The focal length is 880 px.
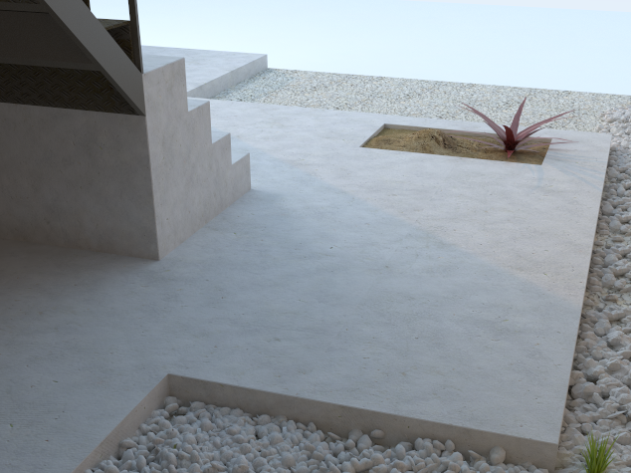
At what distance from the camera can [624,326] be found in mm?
3243

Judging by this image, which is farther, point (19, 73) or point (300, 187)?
point (300, 187)

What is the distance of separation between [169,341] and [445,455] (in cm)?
102

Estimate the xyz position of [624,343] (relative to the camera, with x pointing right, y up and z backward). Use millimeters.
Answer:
(1088, -373, -3044)

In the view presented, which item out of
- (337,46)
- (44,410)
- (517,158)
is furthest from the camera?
(337,46)

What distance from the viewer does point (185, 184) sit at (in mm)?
3691

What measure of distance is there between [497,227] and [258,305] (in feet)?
4.15

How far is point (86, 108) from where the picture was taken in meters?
3.39

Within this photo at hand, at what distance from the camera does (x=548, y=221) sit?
3945mm

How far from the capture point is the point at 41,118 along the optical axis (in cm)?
349

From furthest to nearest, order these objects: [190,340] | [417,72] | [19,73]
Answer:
1. [417,72]
2. [19,73]
3. [190,340]

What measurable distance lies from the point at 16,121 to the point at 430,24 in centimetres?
1127

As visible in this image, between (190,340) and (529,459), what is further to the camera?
(190,340)

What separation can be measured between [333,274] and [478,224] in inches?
33.2

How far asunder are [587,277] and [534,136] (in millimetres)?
1890

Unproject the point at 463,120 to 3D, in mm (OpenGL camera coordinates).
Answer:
(1000, 775, -6029)

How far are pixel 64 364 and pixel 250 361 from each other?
0.59m

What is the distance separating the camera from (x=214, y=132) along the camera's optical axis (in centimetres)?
406

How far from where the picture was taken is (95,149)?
346 centimetres

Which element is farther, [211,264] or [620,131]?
[620,131]

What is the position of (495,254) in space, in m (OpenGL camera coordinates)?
(0.74, -0.07, -3.60)

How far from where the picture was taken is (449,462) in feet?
7.74

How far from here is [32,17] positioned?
3038 millimetres
